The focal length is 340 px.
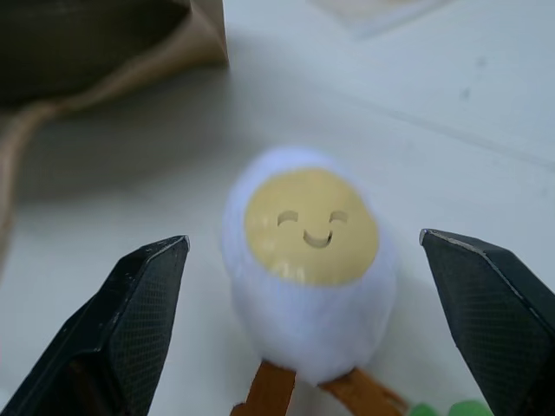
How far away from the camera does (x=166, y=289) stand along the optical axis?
85mm

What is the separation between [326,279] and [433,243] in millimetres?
34

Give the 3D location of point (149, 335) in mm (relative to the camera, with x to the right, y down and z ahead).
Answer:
(-27, 27, 73)

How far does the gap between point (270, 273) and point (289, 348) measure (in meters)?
0.025

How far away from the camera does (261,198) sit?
0.129 m

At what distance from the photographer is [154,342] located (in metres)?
0.076

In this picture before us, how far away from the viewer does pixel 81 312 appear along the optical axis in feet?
0.208

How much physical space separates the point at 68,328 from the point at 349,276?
8.0 centimetres

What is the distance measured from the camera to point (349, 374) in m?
0.111

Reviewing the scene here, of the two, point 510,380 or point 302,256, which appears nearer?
point 510,380

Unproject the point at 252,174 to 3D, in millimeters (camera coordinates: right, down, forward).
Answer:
(-10, -16, 159)

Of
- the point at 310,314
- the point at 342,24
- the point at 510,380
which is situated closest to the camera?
the point at 510,380

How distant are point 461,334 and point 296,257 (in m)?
0.051

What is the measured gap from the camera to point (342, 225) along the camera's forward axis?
122 millimetres

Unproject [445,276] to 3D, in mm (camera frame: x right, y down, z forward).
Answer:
(45, 18, 90)

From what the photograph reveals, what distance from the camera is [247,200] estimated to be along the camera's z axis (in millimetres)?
131

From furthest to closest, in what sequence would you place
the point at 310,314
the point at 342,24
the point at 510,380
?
1. the point at 342,24
2. the point at 310,314
3. the point at 510,380

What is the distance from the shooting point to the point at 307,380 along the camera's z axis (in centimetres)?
11.2

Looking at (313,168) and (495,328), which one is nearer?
(495,328)

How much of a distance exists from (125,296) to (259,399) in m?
0.059

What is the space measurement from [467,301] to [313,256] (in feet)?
0.155

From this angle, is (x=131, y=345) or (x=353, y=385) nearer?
(x=131, y=345)

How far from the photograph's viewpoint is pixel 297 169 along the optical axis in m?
0.138
